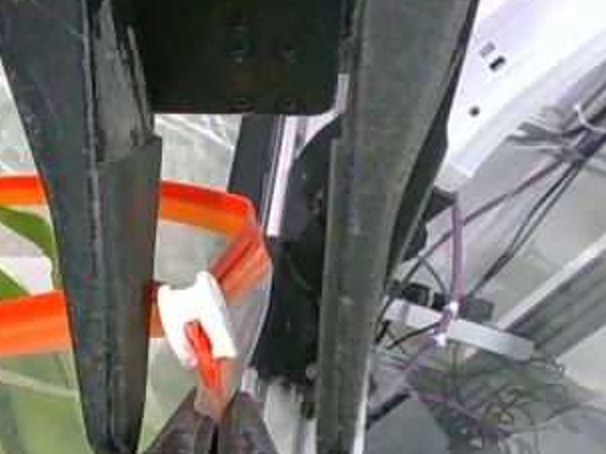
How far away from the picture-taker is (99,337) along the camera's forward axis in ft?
0.37

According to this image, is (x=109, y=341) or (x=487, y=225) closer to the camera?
(x=109, y=341)

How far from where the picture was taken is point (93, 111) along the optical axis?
109mm

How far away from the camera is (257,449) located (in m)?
0.12

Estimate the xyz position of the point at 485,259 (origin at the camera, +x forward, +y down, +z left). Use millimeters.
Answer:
(946, 39, -215)

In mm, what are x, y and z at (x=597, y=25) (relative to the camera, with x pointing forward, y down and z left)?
(415, -101, -148)

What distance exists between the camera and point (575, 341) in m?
1.15

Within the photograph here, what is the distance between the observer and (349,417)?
0.391 feet

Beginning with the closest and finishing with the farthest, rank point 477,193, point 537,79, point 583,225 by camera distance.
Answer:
point 537,79 → point 477,193 → point 583,225

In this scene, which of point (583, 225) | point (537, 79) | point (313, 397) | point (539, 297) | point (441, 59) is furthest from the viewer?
point (539, 297)

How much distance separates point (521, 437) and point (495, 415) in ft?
0.14

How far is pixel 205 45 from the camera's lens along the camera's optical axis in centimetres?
15.3

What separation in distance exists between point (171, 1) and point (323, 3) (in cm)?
2.7

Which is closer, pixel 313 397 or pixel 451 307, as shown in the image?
pixel 313 397

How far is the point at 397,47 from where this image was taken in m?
0.11

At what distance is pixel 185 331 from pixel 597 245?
946 millimetres

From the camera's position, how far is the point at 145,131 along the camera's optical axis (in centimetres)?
14.3

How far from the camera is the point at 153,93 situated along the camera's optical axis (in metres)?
0.16

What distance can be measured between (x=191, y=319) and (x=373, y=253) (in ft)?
0.11

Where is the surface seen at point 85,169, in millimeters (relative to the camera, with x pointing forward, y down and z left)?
(109, -8, 30)

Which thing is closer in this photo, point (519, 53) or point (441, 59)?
point (441, 59)

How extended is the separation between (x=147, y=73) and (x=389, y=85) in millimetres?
67
